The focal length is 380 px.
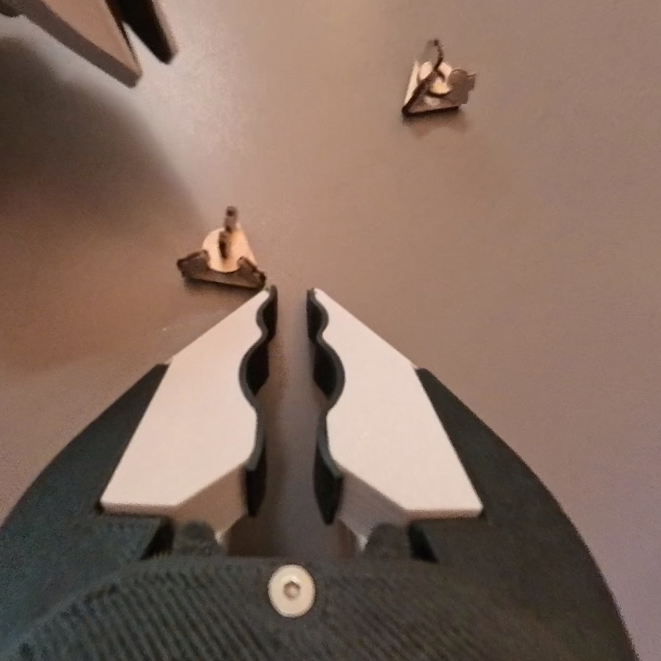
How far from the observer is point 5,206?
0.14m

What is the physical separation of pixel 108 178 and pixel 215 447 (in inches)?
5.22

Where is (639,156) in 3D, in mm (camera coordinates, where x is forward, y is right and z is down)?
(209, 153, -87)

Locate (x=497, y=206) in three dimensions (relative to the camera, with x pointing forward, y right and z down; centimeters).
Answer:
(18.6, 7.5, -5.7)

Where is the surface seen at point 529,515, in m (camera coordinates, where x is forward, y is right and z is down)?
(0.067, 0.032, 0.030)

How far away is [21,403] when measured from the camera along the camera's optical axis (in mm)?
127

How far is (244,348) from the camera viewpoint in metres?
0.10

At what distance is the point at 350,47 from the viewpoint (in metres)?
0.18

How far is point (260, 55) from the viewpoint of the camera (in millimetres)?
172

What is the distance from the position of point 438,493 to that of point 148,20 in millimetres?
138

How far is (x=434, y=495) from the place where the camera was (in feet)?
0.22

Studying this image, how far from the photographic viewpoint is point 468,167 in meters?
0.19

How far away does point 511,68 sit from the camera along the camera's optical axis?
0.20 m

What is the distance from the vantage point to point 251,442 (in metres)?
0.07
